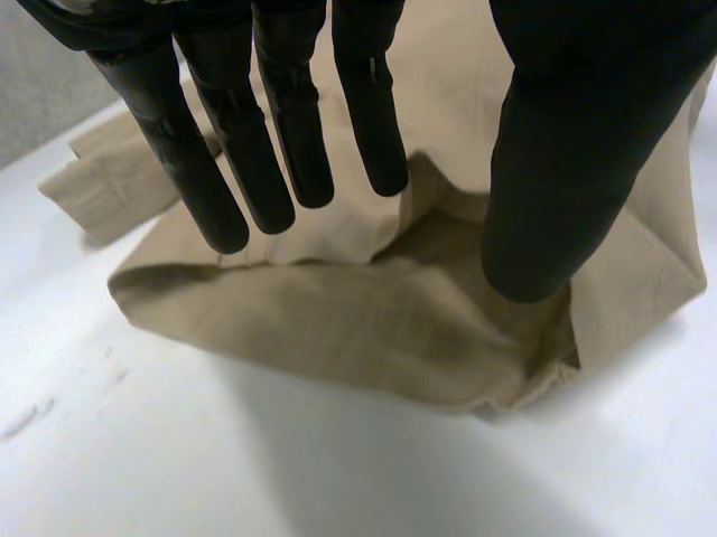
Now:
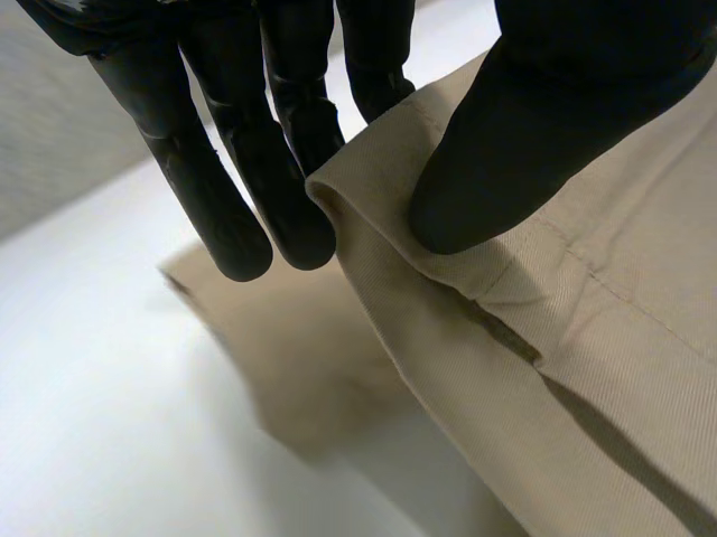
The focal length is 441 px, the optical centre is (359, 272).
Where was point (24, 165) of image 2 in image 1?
[15, 89]
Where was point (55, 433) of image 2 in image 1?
[46, 290]
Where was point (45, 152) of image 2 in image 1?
[35, 77]
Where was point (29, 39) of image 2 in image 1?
out of view
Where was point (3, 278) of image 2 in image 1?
[2, 192]
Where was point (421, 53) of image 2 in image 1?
out of view
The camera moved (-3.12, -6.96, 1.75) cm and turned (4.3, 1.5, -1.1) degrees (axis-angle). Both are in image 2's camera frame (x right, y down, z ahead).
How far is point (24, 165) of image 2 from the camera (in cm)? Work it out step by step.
In image 1: (15, 89)
Lens distortion: small
Corrected for the turn = (15, 89) rotated by (-4.3, -1.5, 1.1) degrees = (10, 117)
Parallax in y = 117 − 165 = -48 px
Pixels from centre = 117 − 272 = -155 px
Depth = (focal length × move down − pixels from centre × move ahead) ÷ parallax = (441 × (-6.96) − (-155) × 1.75) ÷ (-48) = (-3069.36 − (-271.25)) ÷ (-48) = -2798.11 ÷ (-48) = 58.3 cm
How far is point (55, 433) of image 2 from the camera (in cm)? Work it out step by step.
In image 1: (46, 290)
Lens distortion: small
Corrected for the turn = (46, 290) rotated by (-4.3, -1.5, 1.1) degrees = (26, 318)
Parallax in y = 318 − 433 = -115 px
Pixels from centre = 318 − 272 = 46 px
Depth = (focal length × move down − pixels from centre × move ahead) ÷ parallax = (441 × (-6.96) − 46 × 1.75) ÷ (-115) = (-3069.36 − 80.5) ÷ (-115) = -3149.86 ÷ (-115) = 27.4 cm
